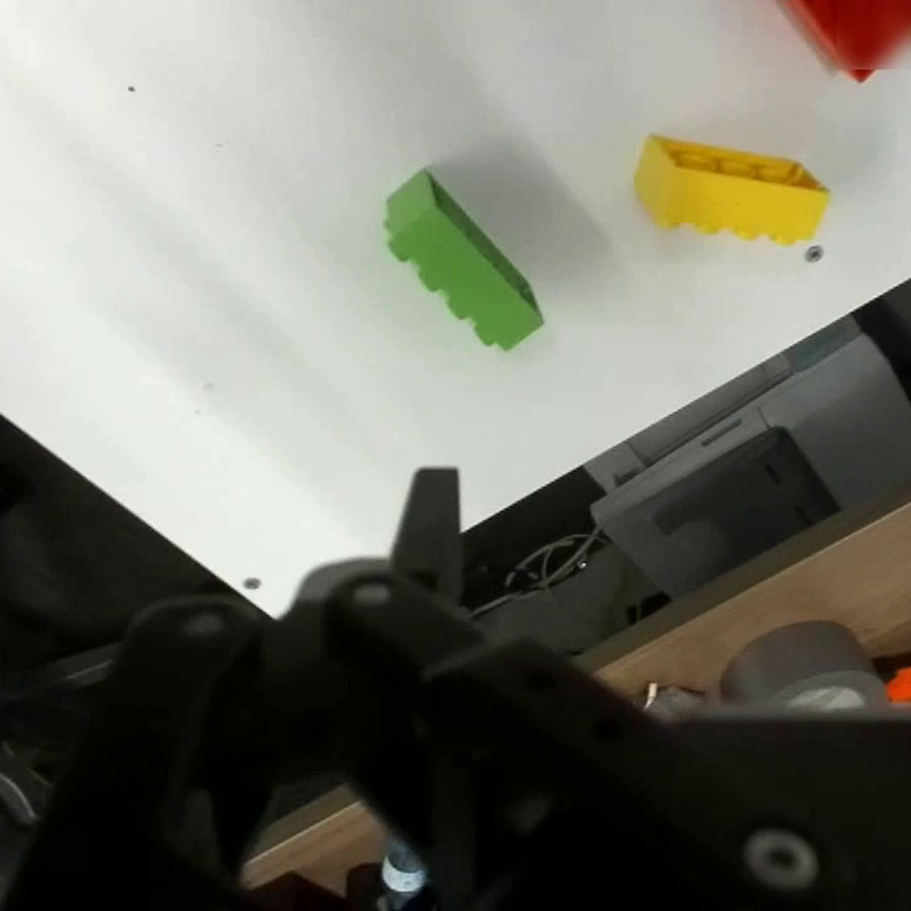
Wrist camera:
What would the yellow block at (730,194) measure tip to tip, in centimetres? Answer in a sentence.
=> The overall length of the yellow block at (730,194) works out to 7.0 centimetres.
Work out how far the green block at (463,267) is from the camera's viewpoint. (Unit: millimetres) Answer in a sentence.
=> The green block at (463,267) is at a depth of 324 millimetres.
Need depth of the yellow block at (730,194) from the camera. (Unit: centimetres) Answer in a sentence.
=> The depth of the yellow block at (730,194) is 32.7 centimetres.
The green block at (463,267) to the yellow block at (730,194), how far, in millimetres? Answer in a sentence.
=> The actual distance between the green block at (463,267) and the yellow block at (730,194) is close to 97 millimetres.
